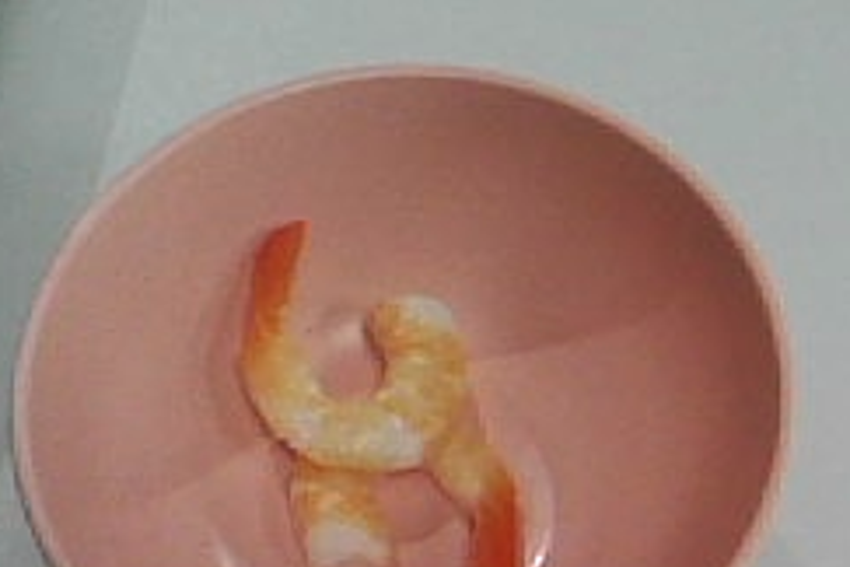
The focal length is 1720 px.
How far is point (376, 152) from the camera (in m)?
0.334
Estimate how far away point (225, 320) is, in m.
0.339
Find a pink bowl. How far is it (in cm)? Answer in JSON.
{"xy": [606, 292], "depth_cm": 33.7}
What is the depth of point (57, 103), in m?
0.401
